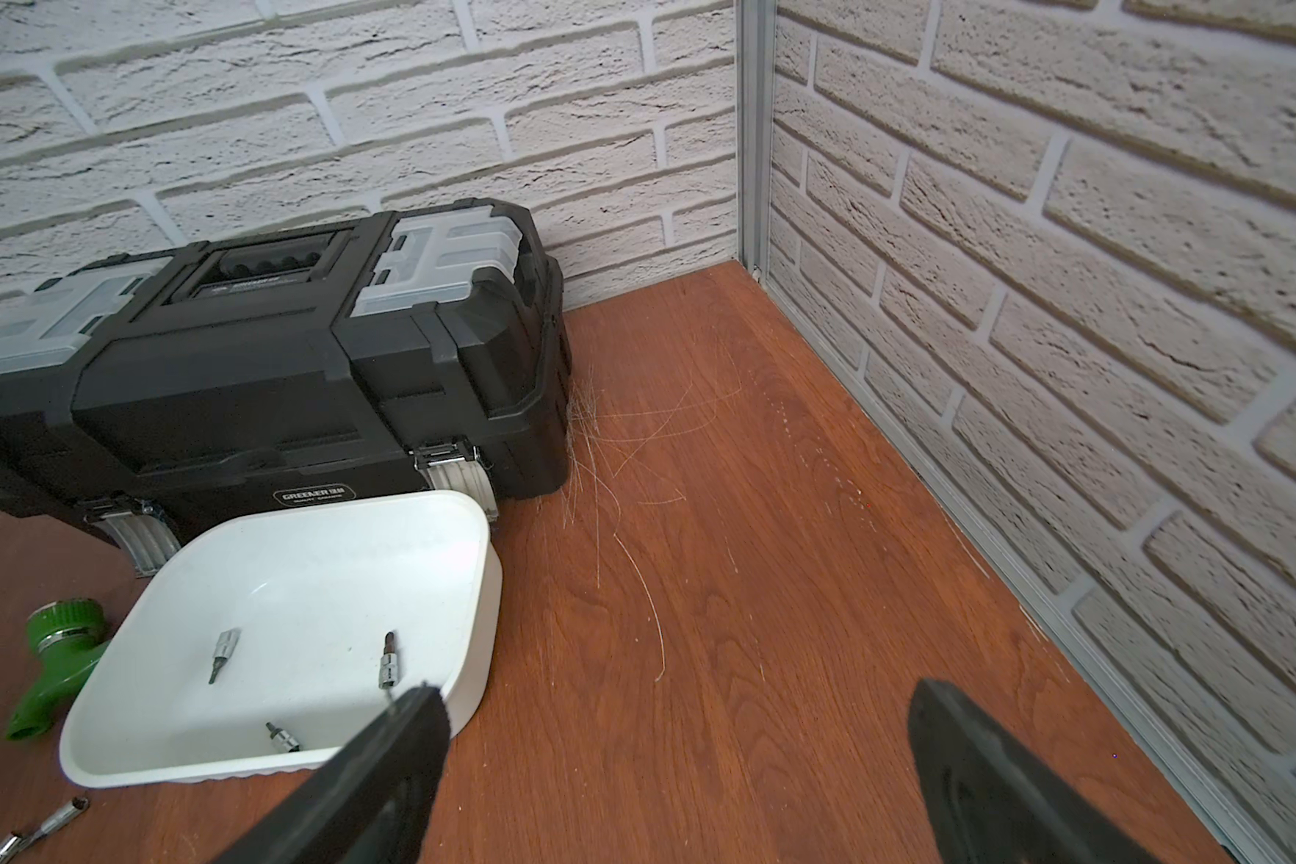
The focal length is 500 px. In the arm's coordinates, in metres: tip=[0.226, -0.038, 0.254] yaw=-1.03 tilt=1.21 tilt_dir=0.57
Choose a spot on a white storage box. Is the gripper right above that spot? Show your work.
White storage box: at (320, 577)
Spot straight below the gripper: (725, 849)
Offset right in the picture ≈ -0.316 m
Offset up in the picture ≈ 0.161 m
Picture right, in the arm's axes = (cos(yaw), sin(yaw)) = (cos(-1.03), sin(-1.03)) = (0.515, -0.857)
Picture up, in the arm's axes = (-sin(yaw), cos(yaw)) = (0.857, 0.515)
Move = offset right × picture right + offset up × picture up = -0.316 × (0.515, -0.857) + 0.161 × (0.857, 0.515) = (-0.025, 0.354) m
Goal = tip + move = (0.226, -0.038) + (-0.025, 0.354) = (0.201, 0.316) m
Distance to move = √((-0.025)² + 0.354²) = 0.355 m
Lined up (within 0.02 m)? 0.355 ≥ 0.02, so no
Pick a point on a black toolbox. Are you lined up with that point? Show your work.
Black toolbox: at (350, 359)
Spot straight below the gripper: (725, 849)
Offset right in the picture ≈ -0.224 m
Offset up in the picture ≈ 0.218 m
Picture right, in the arm's axes = (cos(yaw), sin(yaw)) = (cos(-1.03), sin(-1.03)) = (0.515, -0.857)
Picture up, in the arm's axes = (-sin(yaw), cos(yaw)) = (0.857, 0.515)
Move = offset right × picture right + offset up × picture up = -0.224 × (0.515, -0.857) + 0.218 × (0.857, 0.515) = (0.071, 0.304) m
Goal = tip + move = (0.226, -0.038) + (0.071, 0.304) = (0.297, 0.266) m
Distance to move = √(0.071² + 0.304²) = 0.312 m
Lined up (within 0.02 m)? 0.312 ≥ 0.02, so no
